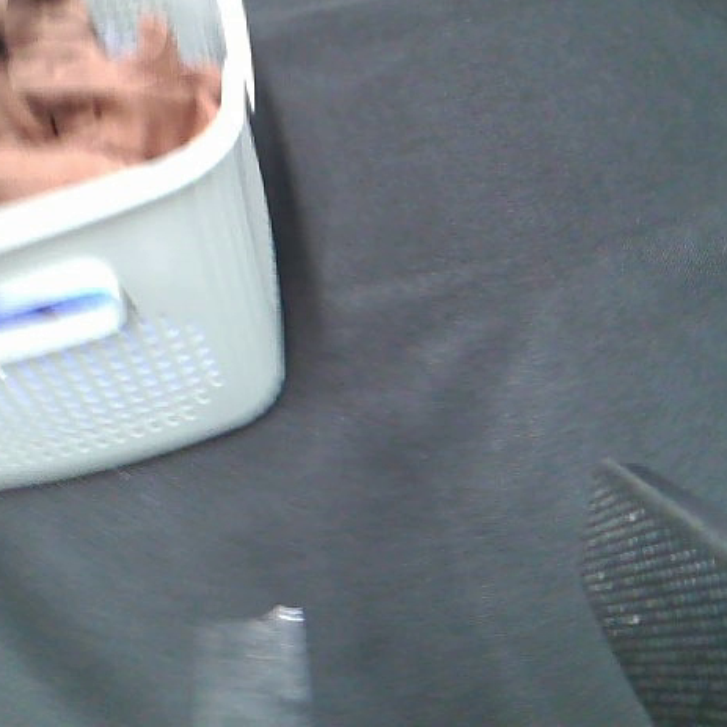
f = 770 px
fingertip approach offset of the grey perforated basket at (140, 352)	23.8 centimetres
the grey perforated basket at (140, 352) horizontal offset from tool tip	left 6.2 centimetres
